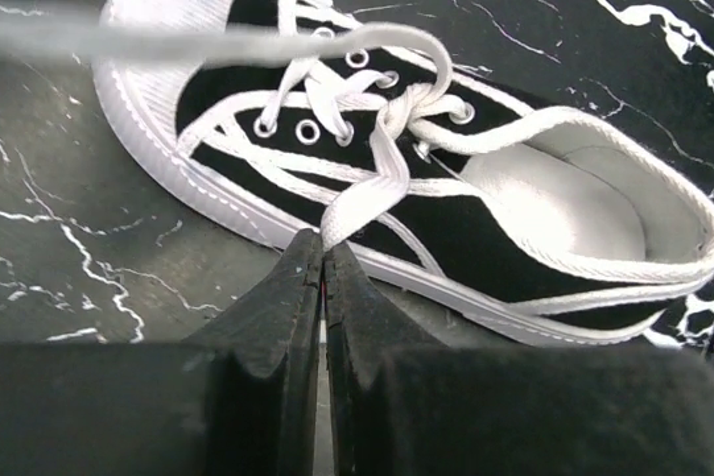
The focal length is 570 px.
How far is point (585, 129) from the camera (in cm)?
19.3
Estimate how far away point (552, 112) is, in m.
0.186
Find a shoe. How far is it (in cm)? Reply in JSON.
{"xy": [429, 157], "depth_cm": 19.0}
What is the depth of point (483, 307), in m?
0.214
